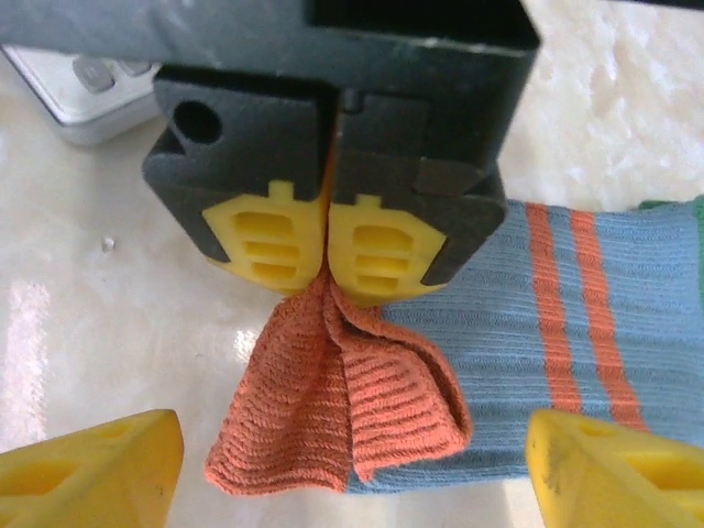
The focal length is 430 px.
Does the left half of the photo contain less or more of the calculator @ (x=94, y=98) than the right half? Return JSON.
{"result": "more"}
If a cloth is pulled across the picture starting from the left edge, which gets covered first: the calculator @ (x=94, y=98) or the sock @ (x=575, y=312)? Return JSON.
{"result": "the calculator"}
